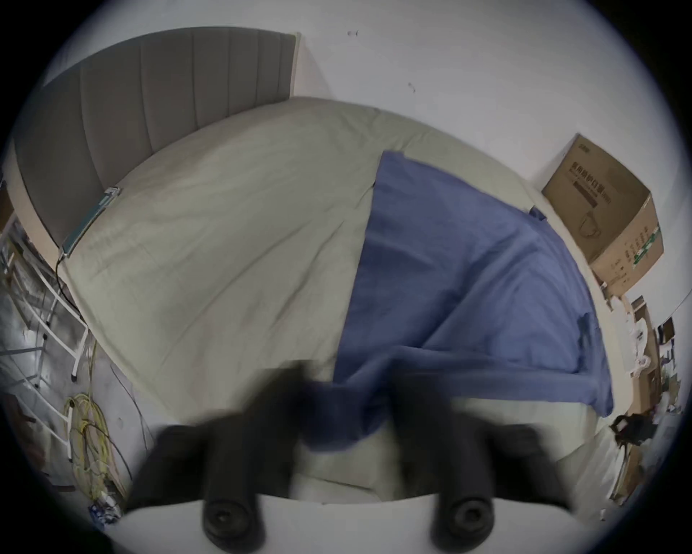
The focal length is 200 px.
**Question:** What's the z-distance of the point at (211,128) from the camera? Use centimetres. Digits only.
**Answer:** 38.6

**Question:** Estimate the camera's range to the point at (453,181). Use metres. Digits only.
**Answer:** 0.368

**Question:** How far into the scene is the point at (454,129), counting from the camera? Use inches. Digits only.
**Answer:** 29.5

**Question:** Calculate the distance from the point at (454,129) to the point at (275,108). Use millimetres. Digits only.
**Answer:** 827

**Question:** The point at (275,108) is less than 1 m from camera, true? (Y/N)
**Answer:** Y

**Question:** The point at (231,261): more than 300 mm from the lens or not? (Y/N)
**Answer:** N

